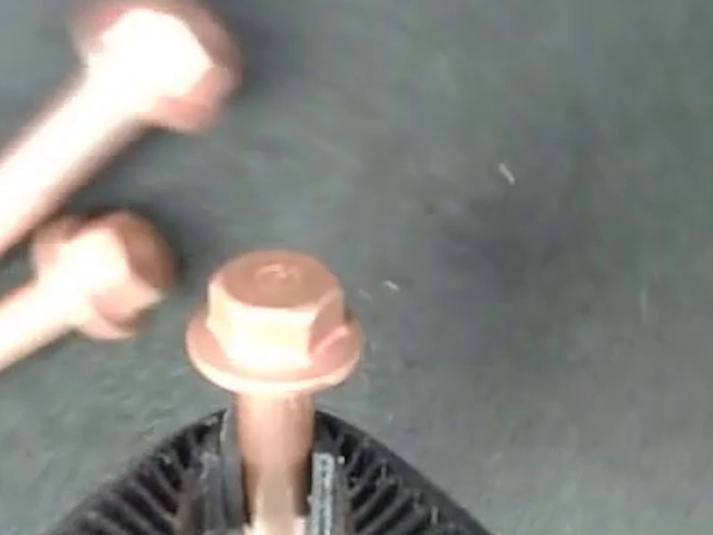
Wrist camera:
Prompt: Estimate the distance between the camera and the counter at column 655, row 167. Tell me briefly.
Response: Approximately 13.3cm.

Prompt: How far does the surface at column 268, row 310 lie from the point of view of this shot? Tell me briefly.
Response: Around 10.1cm.

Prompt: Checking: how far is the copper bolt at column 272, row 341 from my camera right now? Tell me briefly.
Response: Roughly 10.2cm from the viewpoint.

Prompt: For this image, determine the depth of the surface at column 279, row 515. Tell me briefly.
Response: Its depth is about 12.2cm.

